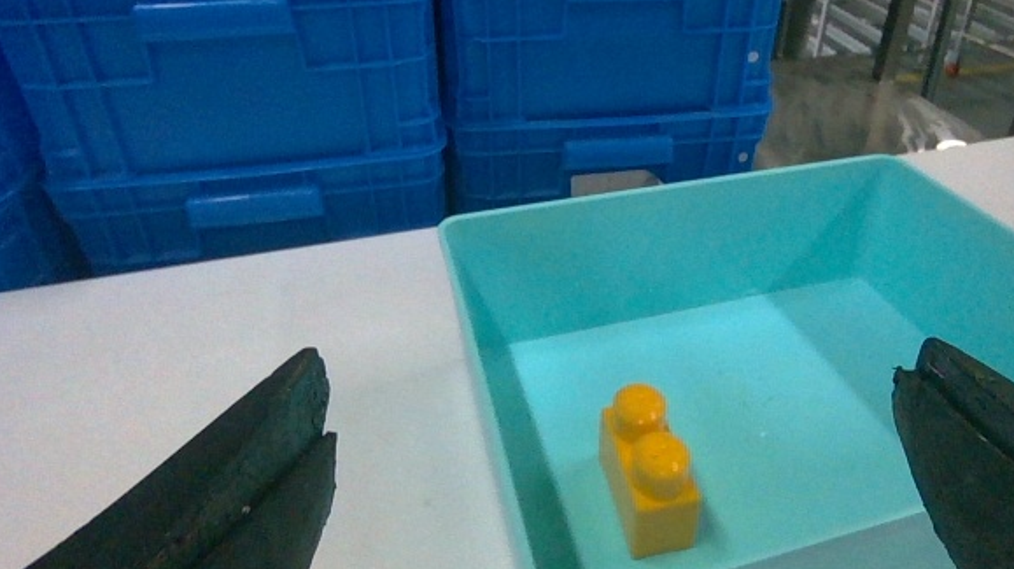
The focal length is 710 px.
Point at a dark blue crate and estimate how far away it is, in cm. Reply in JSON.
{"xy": [167, 219], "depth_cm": 57.3}
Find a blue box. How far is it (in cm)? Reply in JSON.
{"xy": [501, 163], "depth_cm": 66.0}
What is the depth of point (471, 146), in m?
0.65
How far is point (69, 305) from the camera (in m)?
0.50
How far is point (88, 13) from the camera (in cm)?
48.4
